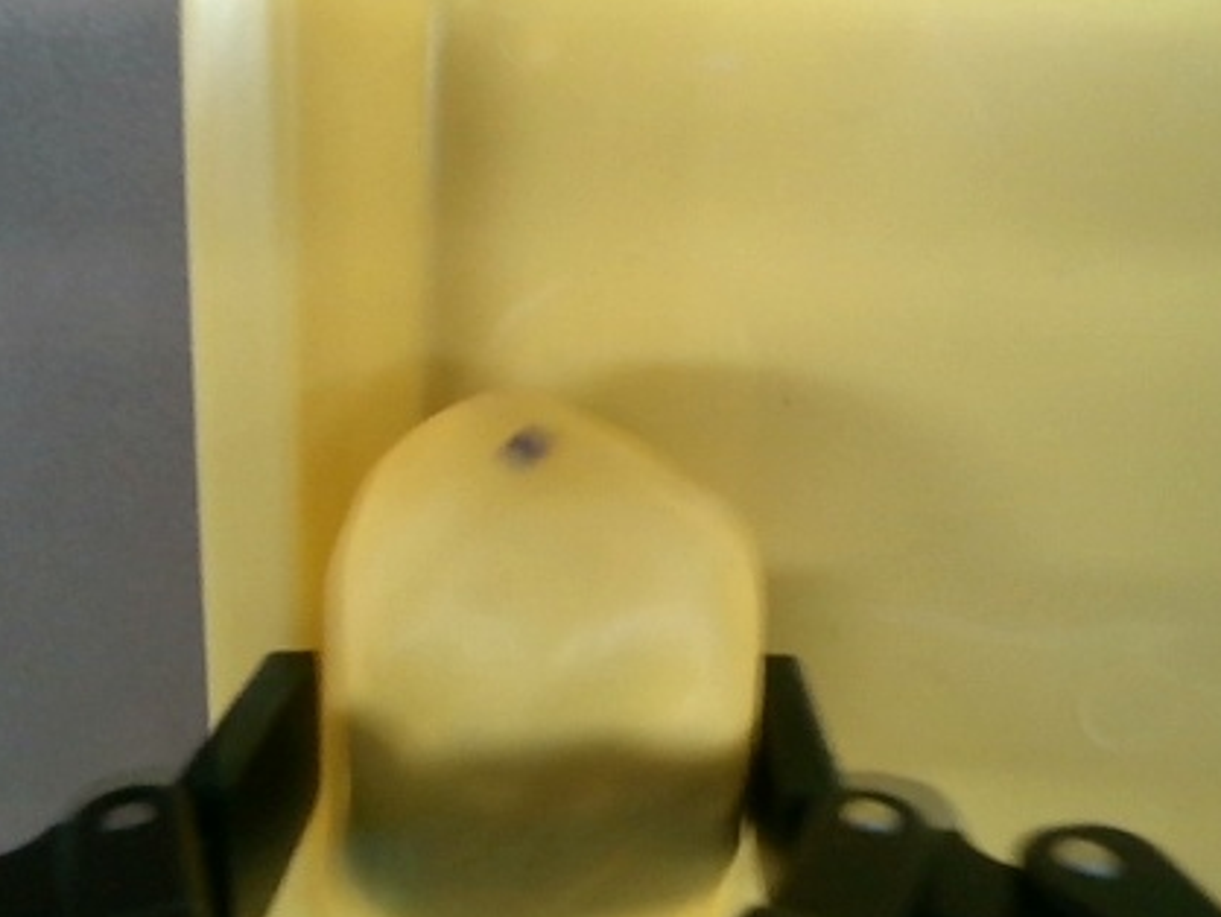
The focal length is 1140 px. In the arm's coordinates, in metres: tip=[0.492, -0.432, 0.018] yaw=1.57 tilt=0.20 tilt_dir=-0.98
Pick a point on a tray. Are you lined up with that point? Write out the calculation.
Tray: at (974, 115)
Where the gripper would land: (530, 758)
Error right in the picture ≈ 0.062 m
Error up in the picture ≈ 0.090 m
Picture right, in the arm's axes = (cos(yaw), sin(yaw)) = (cos(1.57), sin(1.57)) = (0.001, 1.000)
Picture up, in the arm's axes = (-sin(yaw), cos(yaw)) = (-1.000, 0.001)
Move = error right · picture right + error up · picture up = 0.062 · (0.001, 1.000) + 0.090 · (-1.000, 0.001) = (-0.090, 0.062) m
Goal = tip + move = (0.492, -0.432) + (-0.090, 0.062) = (0.402, -0.370) m
Length of the move = √((-0.090)² + 0.062²) = 0.109 m
Lined up (within 0.02 m)? 0.109 ≥ 0.02, so no
